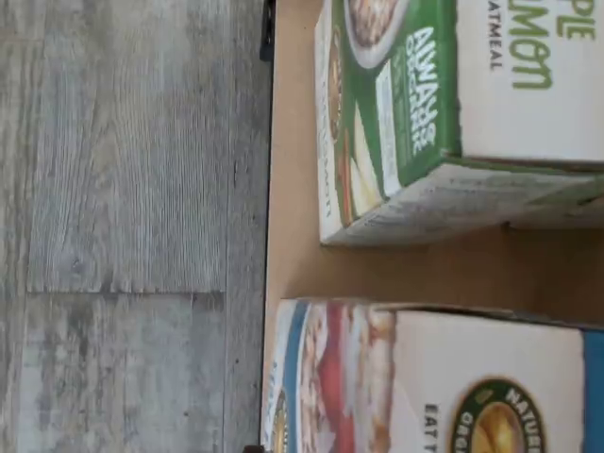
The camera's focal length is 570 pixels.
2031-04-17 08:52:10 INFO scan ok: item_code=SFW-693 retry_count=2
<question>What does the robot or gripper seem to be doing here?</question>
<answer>It seems to be handling or looking over food boxes on a tan surface, though no grasp is visible.</answer>
<question>Compare the depth of the green-and-white carton located at (426, 112) and the point located at (293, 236). Which is farther?</question>
<answer>point located at (293, 236)</answer>
<question>how far between the point located at (293, 236) and the green-and-white carton located at (426, 112)
In inches, please.</question>
<answer>7.7</answer>
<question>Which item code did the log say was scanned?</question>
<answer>SFW-693</answer>
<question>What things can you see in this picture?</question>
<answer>Food cartons, a tan surface, wood-look flooring</answer>
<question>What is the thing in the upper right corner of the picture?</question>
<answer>A green and white oatmeal box</answer>
